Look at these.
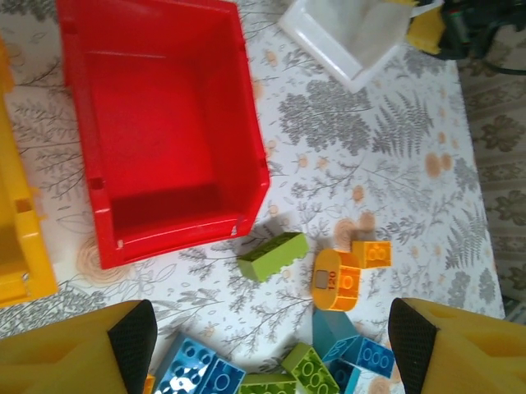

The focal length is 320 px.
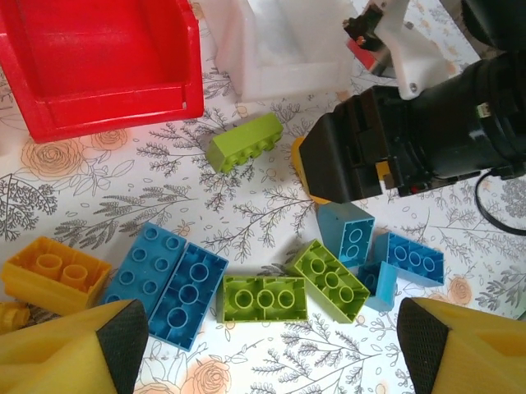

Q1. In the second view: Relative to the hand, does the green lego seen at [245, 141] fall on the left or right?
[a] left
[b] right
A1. [a]

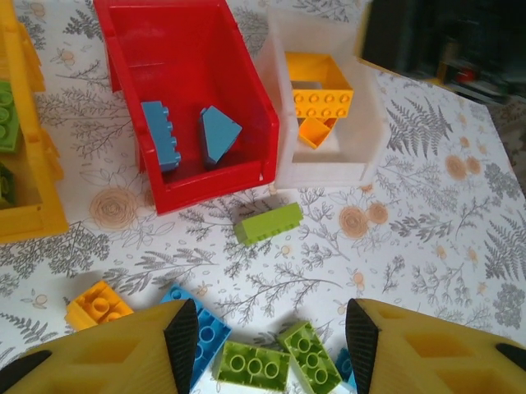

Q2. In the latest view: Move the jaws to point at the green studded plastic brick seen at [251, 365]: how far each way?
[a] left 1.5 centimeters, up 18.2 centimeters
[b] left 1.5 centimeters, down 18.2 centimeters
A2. [b]

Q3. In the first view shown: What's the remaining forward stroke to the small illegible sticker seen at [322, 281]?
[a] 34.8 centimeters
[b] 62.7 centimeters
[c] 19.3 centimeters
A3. [c]

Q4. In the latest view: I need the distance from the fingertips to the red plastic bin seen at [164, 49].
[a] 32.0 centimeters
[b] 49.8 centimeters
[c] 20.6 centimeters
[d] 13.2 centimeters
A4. [a]

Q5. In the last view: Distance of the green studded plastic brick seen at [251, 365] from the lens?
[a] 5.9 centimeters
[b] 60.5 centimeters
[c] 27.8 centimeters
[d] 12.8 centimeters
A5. [c]

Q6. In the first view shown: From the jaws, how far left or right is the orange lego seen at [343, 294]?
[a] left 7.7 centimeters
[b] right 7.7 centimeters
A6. [b]

